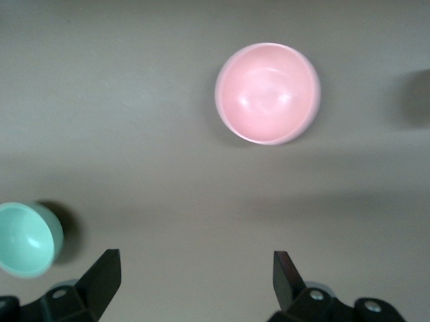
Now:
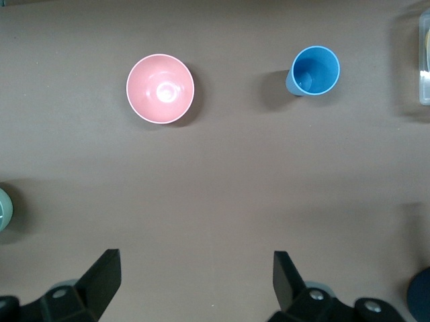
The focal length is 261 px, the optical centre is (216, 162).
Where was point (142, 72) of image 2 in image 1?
[239, 68]
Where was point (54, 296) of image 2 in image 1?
on the gripper
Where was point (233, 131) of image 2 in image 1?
[357, 153]
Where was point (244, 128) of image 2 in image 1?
[374, 150]
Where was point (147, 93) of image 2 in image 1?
[243, 98]
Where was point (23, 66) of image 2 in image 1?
[77, 58]
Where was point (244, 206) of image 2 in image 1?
[362, 254]
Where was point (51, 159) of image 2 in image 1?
[108, 178]
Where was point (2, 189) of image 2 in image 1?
[50, 211]
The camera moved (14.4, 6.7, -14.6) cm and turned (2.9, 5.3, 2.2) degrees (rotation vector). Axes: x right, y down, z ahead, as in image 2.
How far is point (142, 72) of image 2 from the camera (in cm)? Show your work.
In image 1: (239, 68)
Lens distortion: small
With the camera's turn undone = (239, 68) rotated by (-2.9, -5.3, -2.2) degrees = (211, 83)
Disparity in x = 211 - 142 = 69 px
Pixels from centre = 211 - 216 = -5 px
Depth = (focal length × move right - pixels from centre × move ahead) / disparity = (261 × 14.4 - (-5) × (-14.6)) / 69 = (3758.4 - 73) / 69 = 3685.4 / 69 = 53.4 cm
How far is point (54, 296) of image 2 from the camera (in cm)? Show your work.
In image 1: it moves with the camera, so can't triangulate
Depth ≈ 10.2 cm
